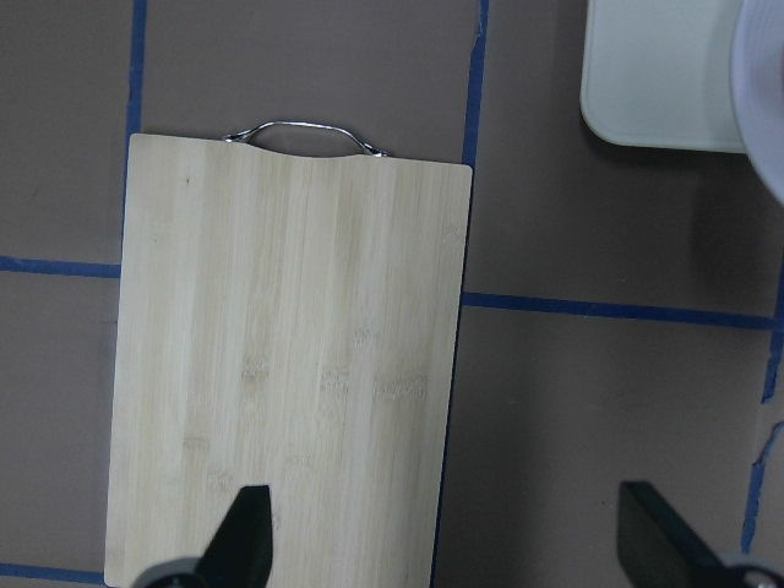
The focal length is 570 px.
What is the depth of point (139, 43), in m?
0.396
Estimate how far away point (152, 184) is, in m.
0.396
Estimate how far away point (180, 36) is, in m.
0.395
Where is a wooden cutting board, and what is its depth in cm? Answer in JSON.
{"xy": [294, 368], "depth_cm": 40.6}
